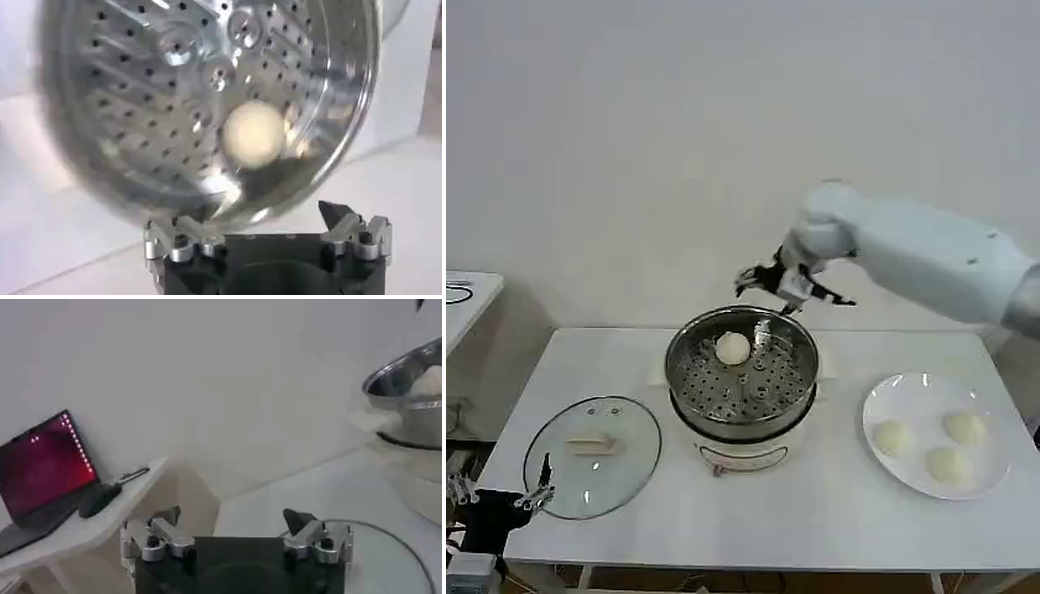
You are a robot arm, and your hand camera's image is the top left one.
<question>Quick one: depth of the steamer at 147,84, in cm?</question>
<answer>26.8 centimeters</answer>
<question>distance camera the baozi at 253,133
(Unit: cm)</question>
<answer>30.7 centimeters</answer>
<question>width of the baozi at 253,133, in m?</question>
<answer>0.074 meters</answer>
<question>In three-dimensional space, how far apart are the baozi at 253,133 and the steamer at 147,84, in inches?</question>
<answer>4.6 inches</answer>
